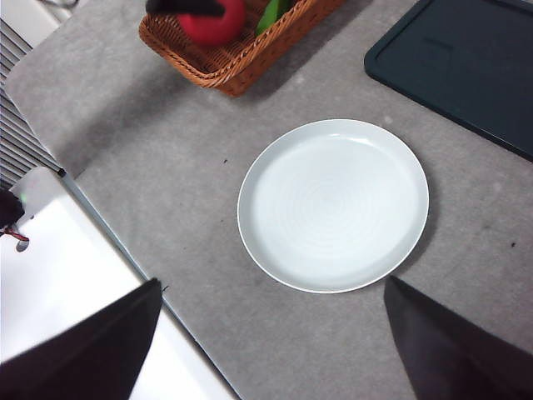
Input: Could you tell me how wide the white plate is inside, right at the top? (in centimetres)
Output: 17.5 centimetres
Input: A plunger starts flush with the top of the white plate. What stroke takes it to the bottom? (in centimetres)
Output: 1.3 centimetres
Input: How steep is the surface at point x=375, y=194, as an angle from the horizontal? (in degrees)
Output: 1 degree
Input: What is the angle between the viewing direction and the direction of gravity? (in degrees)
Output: 31 degrees
